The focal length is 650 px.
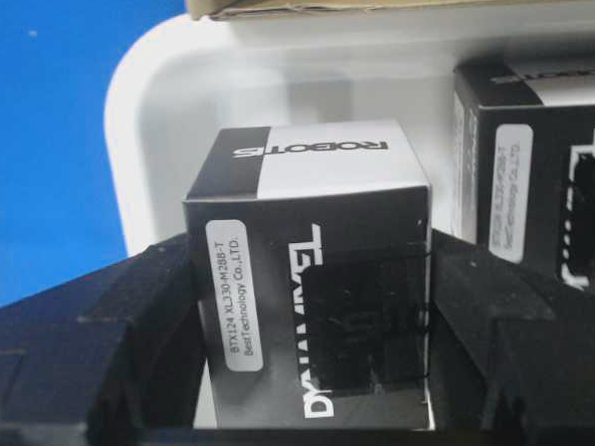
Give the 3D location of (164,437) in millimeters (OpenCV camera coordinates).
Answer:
(-16, 26, 78)

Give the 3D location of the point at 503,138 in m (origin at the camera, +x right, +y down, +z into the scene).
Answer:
(0.051, -0.021, 0.163)

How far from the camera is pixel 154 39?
7.04 inches

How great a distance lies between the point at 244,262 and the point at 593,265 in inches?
3.96

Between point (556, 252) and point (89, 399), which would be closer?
point (89, 399)

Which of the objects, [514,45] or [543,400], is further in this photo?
[514,45]

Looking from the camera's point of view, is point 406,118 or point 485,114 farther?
point 406,118

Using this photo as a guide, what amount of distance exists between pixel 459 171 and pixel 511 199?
3.2 cm

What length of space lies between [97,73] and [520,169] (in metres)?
0.14

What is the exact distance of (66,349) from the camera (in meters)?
0.08

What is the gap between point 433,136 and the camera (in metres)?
0.21

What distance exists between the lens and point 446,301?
0.12 meters

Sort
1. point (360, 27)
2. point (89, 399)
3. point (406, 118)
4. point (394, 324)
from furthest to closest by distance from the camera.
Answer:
point (406, 118), point (360, 27), point (394, 324), point (89, 399)

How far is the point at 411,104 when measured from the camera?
8.27 inches

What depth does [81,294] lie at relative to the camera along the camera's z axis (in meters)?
0.10

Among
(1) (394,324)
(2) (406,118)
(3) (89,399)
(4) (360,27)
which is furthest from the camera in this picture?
(2) (406,118)

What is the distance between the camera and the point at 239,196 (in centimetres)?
12.2

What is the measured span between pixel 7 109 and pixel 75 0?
1.86 inches

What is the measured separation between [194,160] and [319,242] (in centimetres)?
9.7

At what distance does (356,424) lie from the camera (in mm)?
145

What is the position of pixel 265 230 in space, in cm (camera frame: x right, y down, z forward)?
(-0.6, 0.1, 12.5)

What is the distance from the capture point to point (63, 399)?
78 millimetres

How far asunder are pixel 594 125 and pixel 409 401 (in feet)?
0.26
